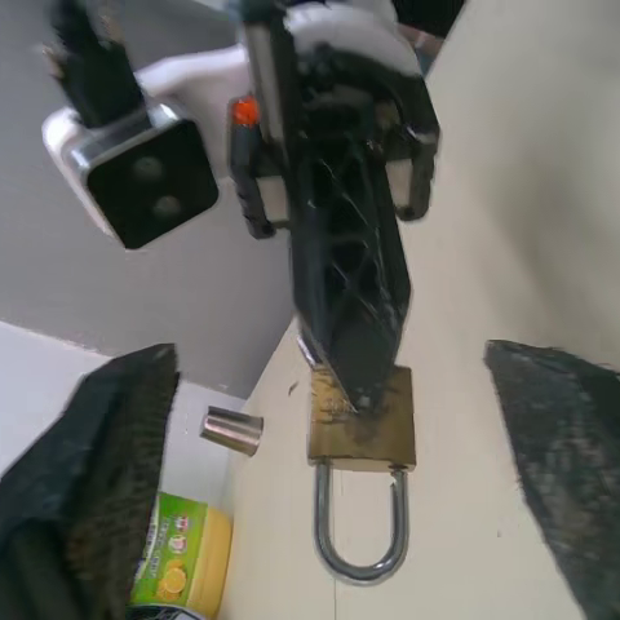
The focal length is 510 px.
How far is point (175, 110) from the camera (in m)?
0.152
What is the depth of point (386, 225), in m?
0.124
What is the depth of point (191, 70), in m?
0.157
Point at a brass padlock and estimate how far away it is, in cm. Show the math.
Position in the image: (346, 439)
Opposite edges: (315, 474), (404, 476)
Size in pixels = √((404 - 315)² + (476 - 474)²) = 89 px
True size ≈ 2.1 cm
Distance = focal length · true size / size in pixels = 510 · 2.1 / 89 = 12.0 cm
